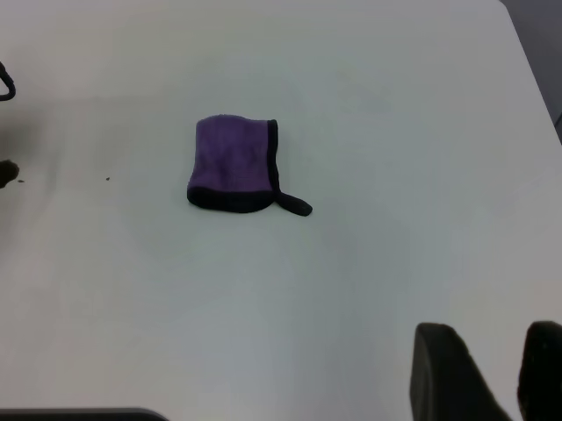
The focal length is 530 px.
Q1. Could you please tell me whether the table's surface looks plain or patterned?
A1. Mostly plain

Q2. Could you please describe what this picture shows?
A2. A folded purple cloth with black edging lies on a pale table, with black gripper fingers at the lower right and parts of dark objects at the left edge.

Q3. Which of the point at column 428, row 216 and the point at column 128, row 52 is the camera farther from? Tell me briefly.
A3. Farther: the point at column 128, row 52

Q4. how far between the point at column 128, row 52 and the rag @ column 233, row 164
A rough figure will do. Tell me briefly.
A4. About 25 centimeters.

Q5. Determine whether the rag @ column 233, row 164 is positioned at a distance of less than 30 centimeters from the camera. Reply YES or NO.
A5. NO

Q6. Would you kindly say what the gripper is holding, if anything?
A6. Nothing

